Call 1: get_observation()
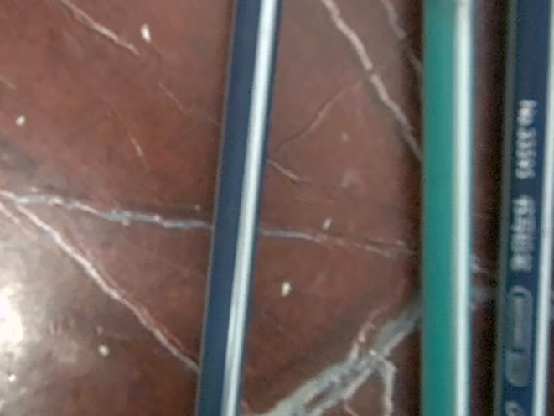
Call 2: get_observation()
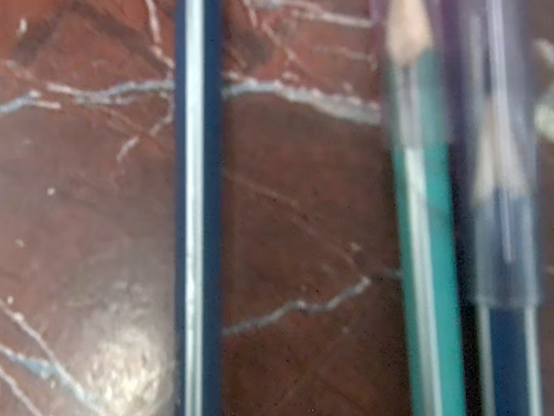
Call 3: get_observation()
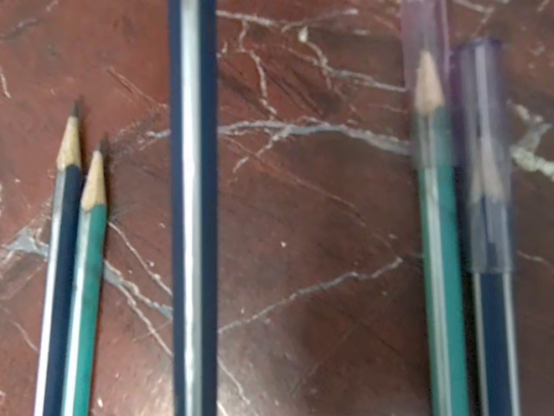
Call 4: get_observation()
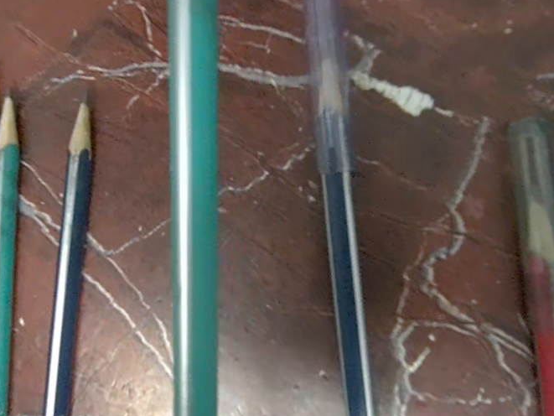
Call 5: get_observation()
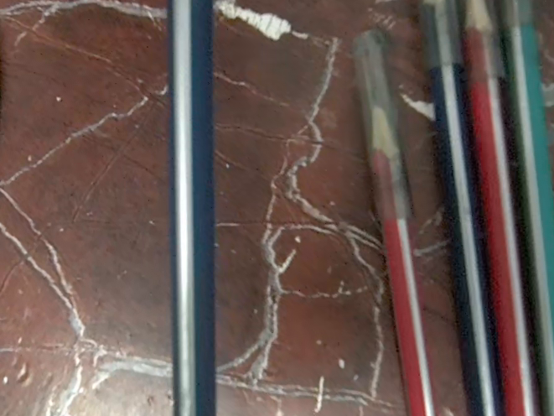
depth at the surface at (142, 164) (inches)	6.4
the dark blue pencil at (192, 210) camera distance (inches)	3.4
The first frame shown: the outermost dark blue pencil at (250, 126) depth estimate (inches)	3.5
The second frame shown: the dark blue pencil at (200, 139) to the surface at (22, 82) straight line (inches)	1.3
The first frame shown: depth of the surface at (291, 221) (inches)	3.8
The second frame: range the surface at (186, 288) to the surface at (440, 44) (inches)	2.0
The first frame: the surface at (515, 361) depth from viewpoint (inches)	3.9
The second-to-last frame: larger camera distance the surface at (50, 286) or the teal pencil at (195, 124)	surface at (50, 286)
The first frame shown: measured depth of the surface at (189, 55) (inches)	3.5
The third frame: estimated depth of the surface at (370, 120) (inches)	5.5
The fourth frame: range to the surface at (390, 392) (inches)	6.2
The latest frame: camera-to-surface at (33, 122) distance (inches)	6.4
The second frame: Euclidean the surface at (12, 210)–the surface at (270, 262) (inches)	1.8
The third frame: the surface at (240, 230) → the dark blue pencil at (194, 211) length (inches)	2.2
